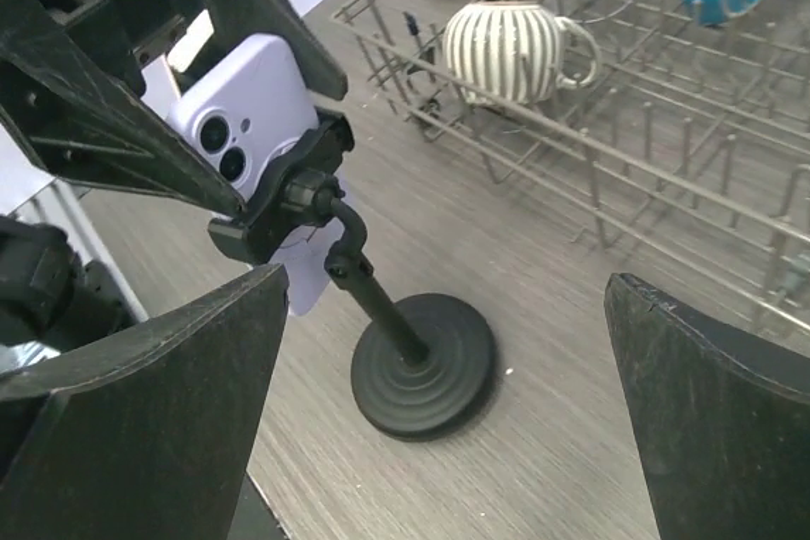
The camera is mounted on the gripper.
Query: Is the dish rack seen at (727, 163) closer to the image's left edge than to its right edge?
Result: no
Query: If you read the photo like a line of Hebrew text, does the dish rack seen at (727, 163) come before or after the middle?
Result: before
